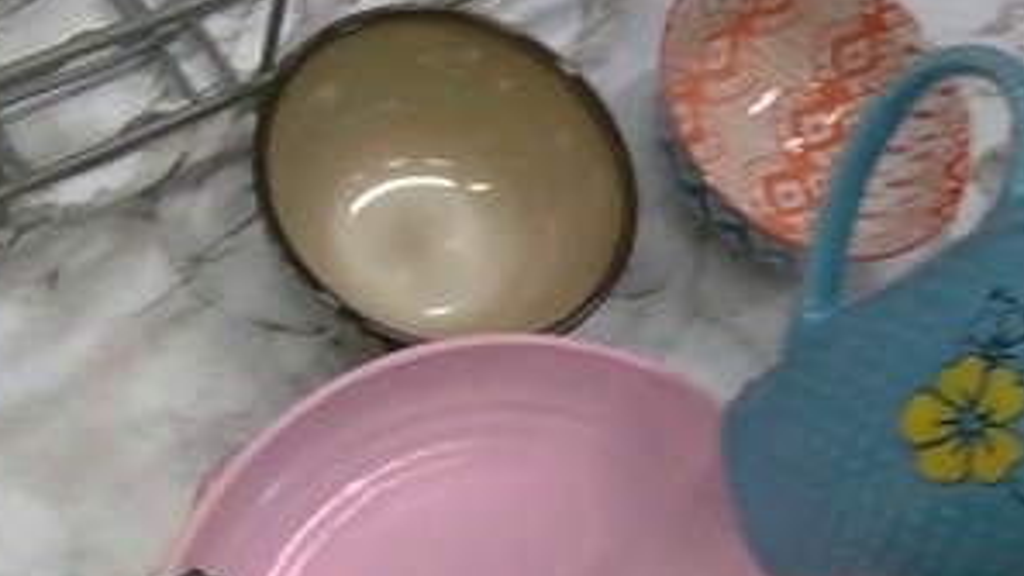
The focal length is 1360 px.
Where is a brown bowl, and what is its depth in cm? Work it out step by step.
Location: (446, 177)
Endpoints: (260, 186), (628, 158)
Span in the image = √((628 − 260)² + (186 − 158)²) = 369 px
Physical span ≈ 10.9 cm
Distance = focal length × physical span / span in the image = 1360 × 10.9 / 369 = 40.2 cm
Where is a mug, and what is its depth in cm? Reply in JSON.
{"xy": [960, 429], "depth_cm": 25.7}
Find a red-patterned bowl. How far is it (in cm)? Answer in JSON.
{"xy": [777, 50], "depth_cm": 49.9}
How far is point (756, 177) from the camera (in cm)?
49.5
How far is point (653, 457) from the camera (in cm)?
38.9
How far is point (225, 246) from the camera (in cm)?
41.9
